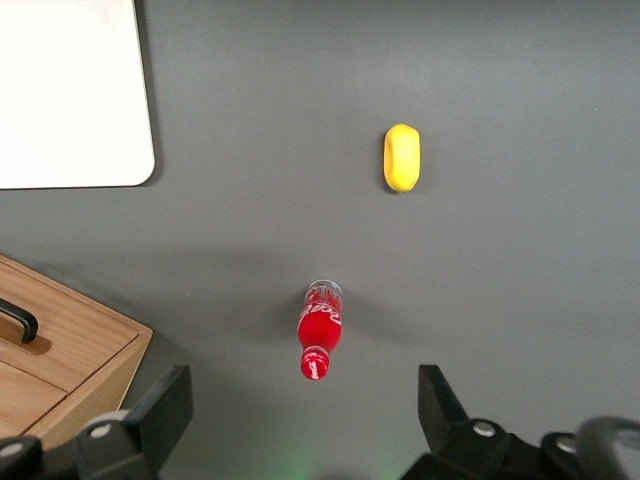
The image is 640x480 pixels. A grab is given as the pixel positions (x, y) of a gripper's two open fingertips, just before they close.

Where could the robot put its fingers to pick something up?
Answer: [[293, 344], [340, 349]]

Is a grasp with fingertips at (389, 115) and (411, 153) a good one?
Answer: No

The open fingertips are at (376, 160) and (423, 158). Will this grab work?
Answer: Yes

